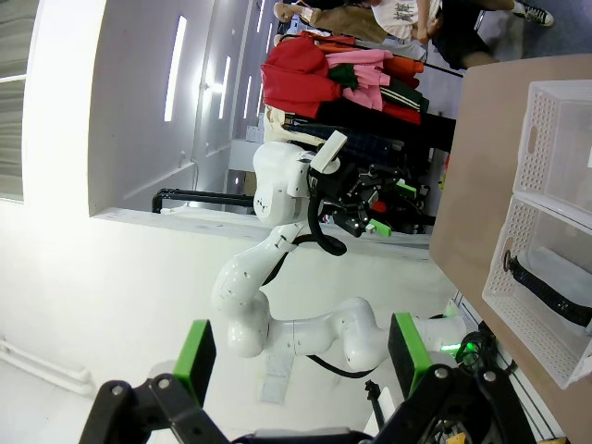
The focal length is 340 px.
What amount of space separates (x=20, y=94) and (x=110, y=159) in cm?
97.4

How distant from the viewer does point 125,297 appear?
1948mm

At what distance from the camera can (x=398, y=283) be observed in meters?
2.04

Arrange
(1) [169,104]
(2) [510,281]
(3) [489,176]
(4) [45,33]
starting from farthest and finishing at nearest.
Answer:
(1) [169,104]
(4) [45,33]
(3) [489,176]
(2) [510,281]

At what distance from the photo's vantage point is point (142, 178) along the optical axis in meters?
2.59

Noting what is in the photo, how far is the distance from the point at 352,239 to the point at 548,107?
5.728 feet

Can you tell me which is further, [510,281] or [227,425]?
[227,425]

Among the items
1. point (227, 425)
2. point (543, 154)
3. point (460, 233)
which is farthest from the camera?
point (227, 425)

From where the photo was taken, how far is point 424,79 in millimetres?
3083

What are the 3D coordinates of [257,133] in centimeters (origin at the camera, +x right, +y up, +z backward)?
(-77.0, 182.6, -630.6)

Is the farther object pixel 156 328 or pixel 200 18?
pixel 200 18

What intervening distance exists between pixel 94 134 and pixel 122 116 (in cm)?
38.4

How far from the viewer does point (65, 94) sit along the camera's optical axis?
1.59 metres

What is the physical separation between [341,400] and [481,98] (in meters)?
2.30

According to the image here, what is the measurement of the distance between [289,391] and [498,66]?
92.95 inches

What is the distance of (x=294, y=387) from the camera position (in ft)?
7.47

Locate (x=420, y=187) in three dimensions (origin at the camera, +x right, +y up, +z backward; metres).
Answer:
(1.176, 0.388, -3.051)

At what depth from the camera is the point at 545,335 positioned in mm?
443

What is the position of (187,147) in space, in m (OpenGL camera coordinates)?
(-1.253, 0.915, -3.612)

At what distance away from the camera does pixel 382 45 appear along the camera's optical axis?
2.97m

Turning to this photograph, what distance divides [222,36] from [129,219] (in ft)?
10.67

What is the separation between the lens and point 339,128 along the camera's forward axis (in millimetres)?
1829

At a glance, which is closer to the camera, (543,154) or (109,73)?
(543,154)
